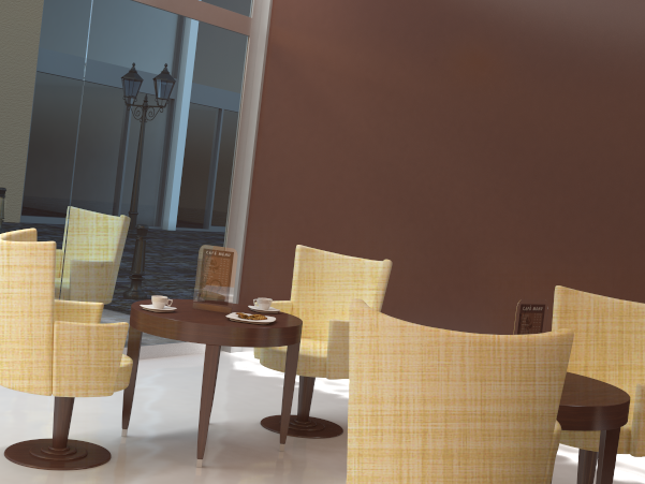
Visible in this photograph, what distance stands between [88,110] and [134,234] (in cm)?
96

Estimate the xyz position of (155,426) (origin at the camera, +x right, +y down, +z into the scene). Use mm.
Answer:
(-897, 989, 5170)

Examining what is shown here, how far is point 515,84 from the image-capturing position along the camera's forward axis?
6155mm

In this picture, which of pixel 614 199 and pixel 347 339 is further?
pixel 614 199

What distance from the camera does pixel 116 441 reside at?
4.81 meters

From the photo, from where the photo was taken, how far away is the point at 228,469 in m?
4.55

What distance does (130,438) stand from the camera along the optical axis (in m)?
4.90

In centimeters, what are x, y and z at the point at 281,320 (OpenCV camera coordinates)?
(-21, 40, 488)

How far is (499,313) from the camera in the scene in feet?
20.3

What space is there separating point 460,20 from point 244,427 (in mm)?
3095

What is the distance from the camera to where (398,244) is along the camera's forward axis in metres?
6.71

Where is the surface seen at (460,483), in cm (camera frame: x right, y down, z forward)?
(42, 73, 291)

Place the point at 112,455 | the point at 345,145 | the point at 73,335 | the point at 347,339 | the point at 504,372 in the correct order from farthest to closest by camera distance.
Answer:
the point at 345,145 > the point at 347,339 > the point at 112,455 > the point at 73,335 > the point at 504,372

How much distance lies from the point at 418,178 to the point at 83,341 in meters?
3.13

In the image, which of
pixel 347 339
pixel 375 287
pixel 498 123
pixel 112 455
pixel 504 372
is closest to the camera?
pixel 504 372

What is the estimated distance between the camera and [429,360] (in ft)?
9.47

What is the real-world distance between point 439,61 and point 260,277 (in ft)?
7.24

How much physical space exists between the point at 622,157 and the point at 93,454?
11.2 feet

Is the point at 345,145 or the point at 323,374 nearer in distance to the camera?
the point at 323,374

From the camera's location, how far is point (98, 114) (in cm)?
635

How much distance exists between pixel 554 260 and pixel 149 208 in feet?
9.36

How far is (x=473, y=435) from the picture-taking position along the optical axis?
2890mm

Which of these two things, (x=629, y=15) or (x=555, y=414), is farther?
(x=629, y=15)
